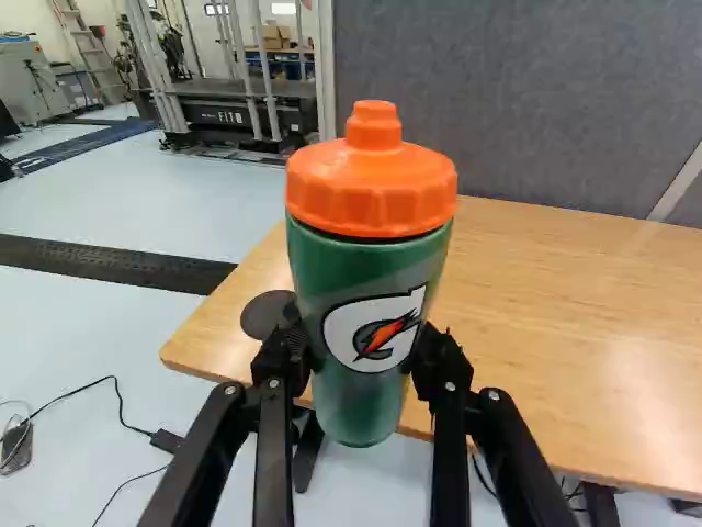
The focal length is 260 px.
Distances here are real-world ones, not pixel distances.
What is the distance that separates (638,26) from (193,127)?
322.7 centimetres

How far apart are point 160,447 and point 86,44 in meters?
6.796

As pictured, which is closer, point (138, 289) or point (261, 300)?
point (261, 300)

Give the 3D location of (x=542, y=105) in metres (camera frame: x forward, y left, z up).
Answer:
(0.570, -0.407, 0.376)

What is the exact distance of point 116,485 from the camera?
772 mm

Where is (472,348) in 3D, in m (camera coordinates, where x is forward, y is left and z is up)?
(0.344, -0.148, -0.098)

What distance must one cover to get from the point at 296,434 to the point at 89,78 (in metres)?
6.903

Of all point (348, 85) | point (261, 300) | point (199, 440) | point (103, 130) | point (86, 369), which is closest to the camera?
point (199, 440)

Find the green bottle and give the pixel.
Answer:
[361,282]

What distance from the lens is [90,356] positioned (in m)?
1.080

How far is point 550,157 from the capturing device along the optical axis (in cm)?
62.7

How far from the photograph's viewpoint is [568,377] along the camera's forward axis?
31.7cm

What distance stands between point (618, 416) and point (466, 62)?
2.241 ft

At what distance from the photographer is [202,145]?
2.992 metres

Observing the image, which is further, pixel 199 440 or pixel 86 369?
pixel 86 369

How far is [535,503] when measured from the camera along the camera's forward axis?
7.9cm

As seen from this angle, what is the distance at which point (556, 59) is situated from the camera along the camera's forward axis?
0.518 m

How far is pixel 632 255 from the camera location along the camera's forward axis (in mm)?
512
